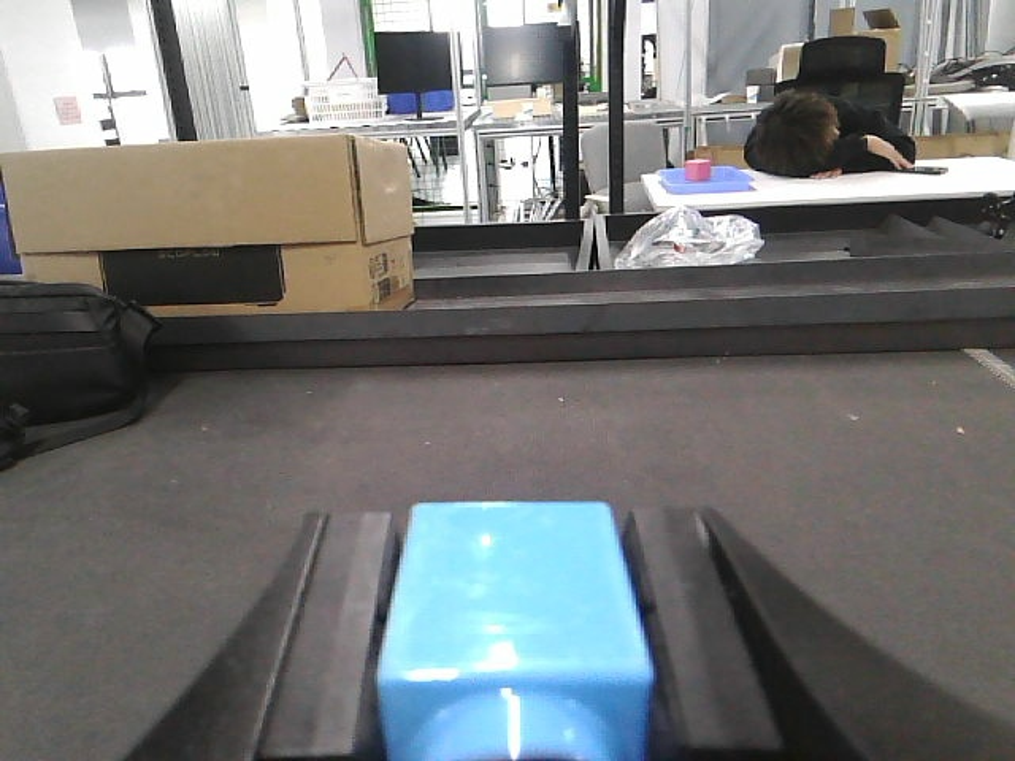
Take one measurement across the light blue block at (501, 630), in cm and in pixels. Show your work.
Actual size: about 2.8 cm
Opposite edges: (384, 630), (644, 630)
Apparent size = 644 - 384 = 260 px
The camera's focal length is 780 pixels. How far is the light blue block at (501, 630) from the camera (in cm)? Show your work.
Depth = focal length * actual size / apparent size = 780 * 2.8 / 260 = 8.4 cm
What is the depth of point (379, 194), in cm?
103.3
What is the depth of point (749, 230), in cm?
161.0
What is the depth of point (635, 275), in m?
1.162
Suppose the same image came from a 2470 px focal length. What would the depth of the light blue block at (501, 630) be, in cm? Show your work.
Depth = focal length * actual size / apparent size = 2470 * 2.8 / 260 = 26.6 cm
